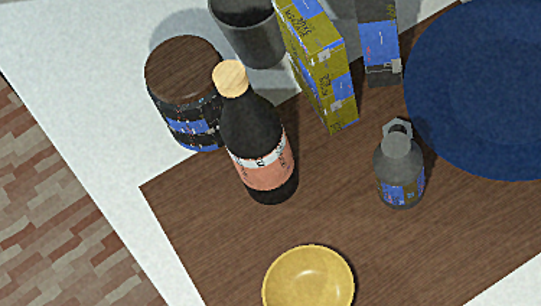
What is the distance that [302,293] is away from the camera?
3.275 ft

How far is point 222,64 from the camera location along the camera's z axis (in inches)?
34.17

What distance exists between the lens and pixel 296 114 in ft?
3.60

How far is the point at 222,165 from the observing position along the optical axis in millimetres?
1085

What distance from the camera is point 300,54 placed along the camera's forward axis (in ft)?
3.20
